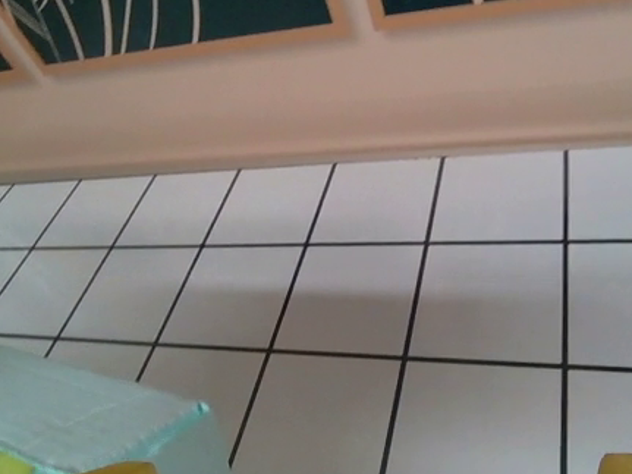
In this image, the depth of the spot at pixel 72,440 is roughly 16.2 centimetres.
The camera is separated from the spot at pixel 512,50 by 44.4 centimetres.
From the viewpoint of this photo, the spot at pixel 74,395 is 18.6 centimetres away.
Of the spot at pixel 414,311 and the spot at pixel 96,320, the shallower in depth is the spot at pixel 414,311.
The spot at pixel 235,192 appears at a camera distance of 55.4 centimetres.
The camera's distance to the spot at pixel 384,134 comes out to 53.5 centimetres.
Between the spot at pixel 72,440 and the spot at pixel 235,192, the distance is 40.4 centimetres.
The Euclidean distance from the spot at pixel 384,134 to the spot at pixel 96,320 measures 29.9 centimetres.
